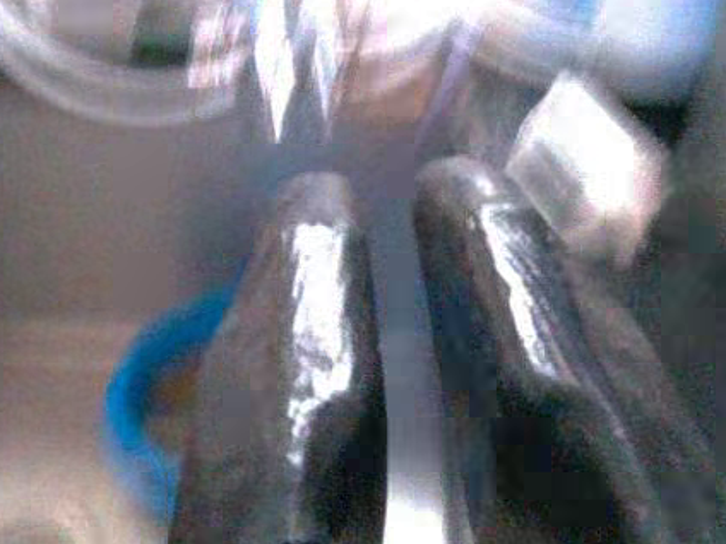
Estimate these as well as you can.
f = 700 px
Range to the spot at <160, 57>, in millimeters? about 393mm
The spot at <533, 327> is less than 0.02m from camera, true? nope
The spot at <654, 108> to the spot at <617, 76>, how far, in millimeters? about 21mm
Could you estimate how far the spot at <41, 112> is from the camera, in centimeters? about 40.7cm
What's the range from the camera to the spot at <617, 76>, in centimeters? about 29.1cm
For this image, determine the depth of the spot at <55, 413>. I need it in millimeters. about 514mm
